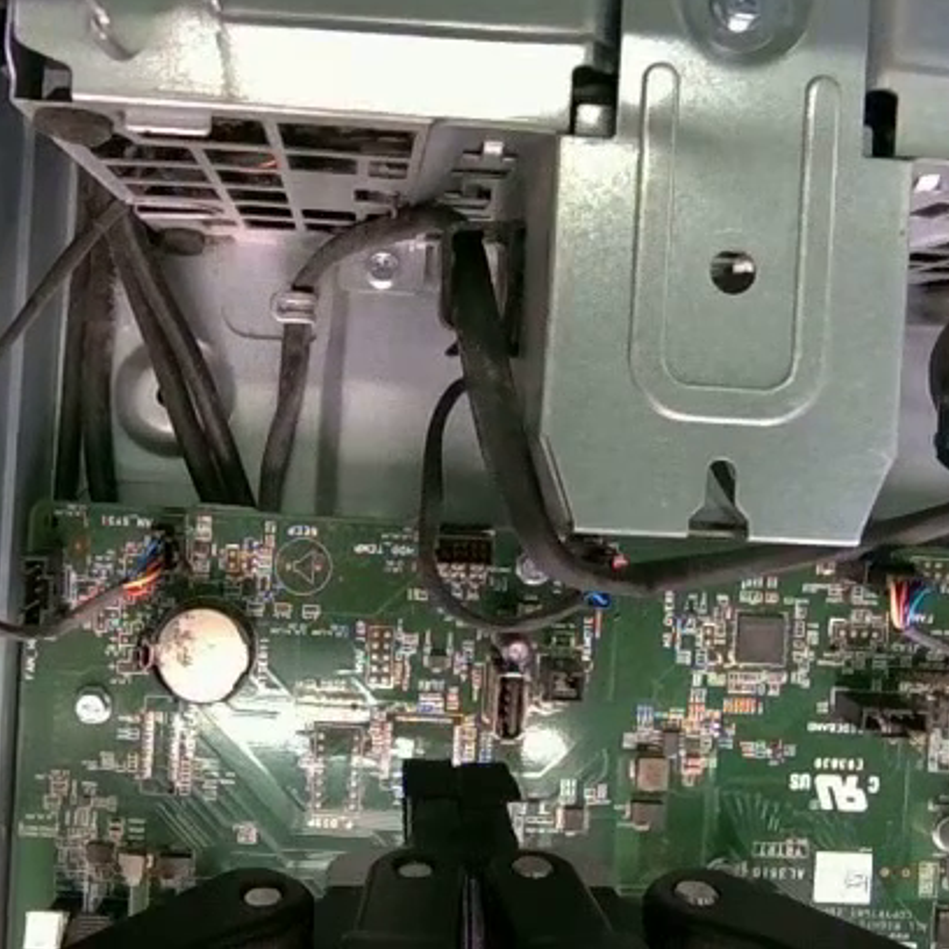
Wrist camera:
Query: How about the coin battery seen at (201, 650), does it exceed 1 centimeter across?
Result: Yes.
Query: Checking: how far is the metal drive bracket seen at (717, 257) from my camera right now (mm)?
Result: 122
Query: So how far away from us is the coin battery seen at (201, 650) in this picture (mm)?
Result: 194
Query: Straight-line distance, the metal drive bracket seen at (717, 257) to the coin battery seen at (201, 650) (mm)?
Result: 131
